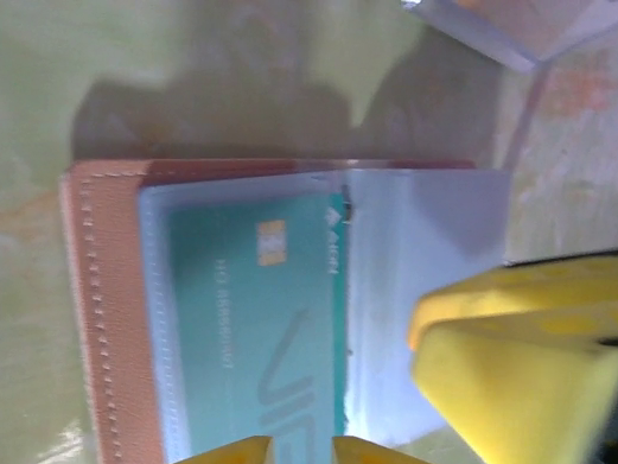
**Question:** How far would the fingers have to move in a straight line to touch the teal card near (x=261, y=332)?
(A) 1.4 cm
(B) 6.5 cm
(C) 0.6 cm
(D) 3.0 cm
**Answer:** (D)

